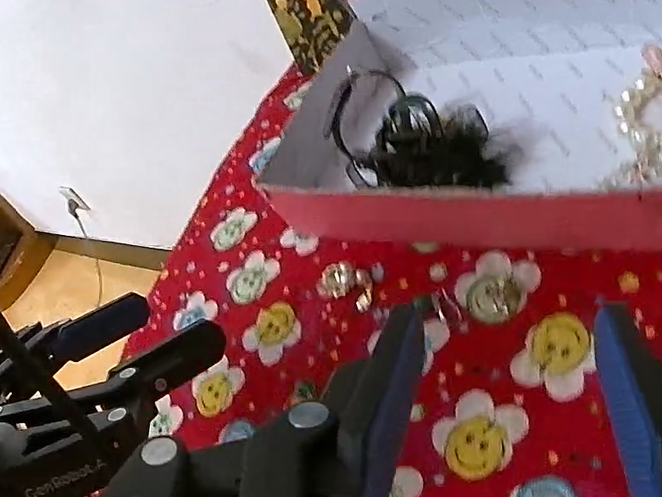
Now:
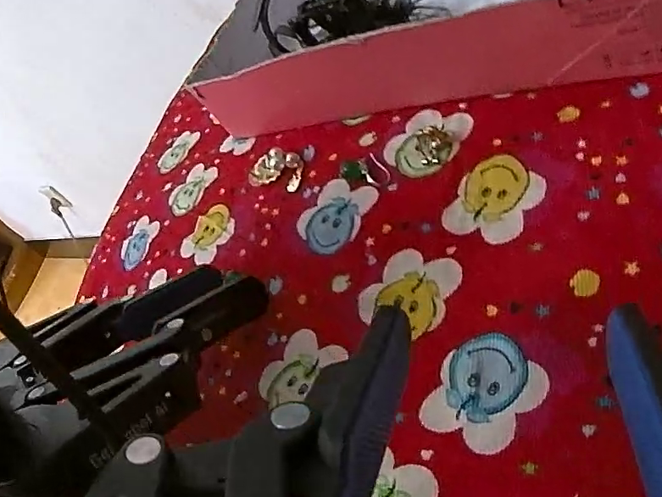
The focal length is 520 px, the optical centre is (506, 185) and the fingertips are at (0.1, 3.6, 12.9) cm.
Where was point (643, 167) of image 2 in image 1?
out of view
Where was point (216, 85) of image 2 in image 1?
[288, 195]
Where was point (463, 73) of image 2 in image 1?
[536, 232]
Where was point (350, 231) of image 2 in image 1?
[422, 364]
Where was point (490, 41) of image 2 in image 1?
[565, 214]
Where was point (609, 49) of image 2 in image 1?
out of view
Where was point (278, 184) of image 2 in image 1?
[347, 299]
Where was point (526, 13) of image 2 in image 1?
[605, 203]
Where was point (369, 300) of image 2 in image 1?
[443, 433]
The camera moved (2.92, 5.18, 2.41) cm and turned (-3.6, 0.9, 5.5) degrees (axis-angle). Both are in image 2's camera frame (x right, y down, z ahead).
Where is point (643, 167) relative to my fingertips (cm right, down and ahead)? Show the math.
Match in image 1: out of view, so can't triangulate
Depth: about 17.7 cm
Right of the camera = (x - centre x) * depth / focal length = (643 - 506) * 17.7 / 520 = 4.7 cm
Down from the camera = (y - centre y) * depth / focal length = (167 - 185) * 17.7 / 520 = -0.6 cm
From the fingertips = (right, down, depth) - fingertips = (4.7, -0.6, 17.7) - (0.1, 3.6, 12.9) = (4.6, -4.2, 4.8) cm
Would closing now pinch that exact spot? no
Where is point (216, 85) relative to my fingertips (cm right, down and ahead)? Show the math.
Match in image 1: (288, 195)
Lens distortion: too large to triangulate
Depth: about 23.6 cm
Right of the camera: about -15.0 cm
Down from the camera: about -5.2 cm
From the fingertips = (right, down, depth) - fingertips = (-15.0, -5.2, 23.6) - (0.1, 3.6, 12.9) = (-15.1, -8.8, 10.7) cm
Would closing now pinch that exact spot? no
